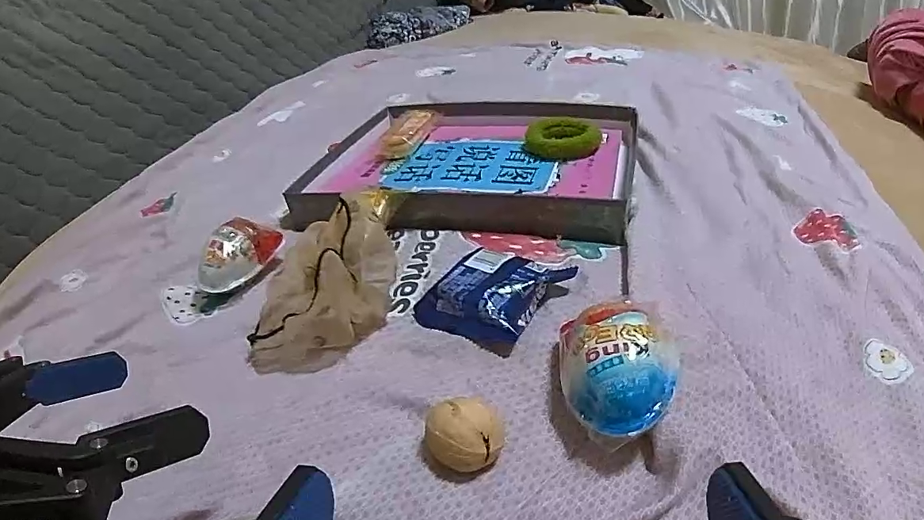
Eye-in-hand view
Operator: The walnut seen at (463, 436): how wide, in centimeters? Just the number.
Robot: 3.4
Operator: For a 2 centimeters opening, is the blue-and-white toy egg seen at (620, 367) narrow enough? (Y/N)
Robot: N
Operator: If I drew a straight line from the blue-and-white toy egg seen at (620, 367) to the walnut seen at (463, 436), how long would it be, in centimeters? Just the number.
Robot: 6.9
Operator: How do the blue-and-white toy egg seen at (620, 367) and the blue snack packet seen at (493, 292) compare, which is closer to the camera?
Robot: blue-and-white toy egg
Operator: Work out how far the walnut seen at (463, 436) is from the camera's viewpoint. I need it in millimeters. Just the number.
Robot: 193
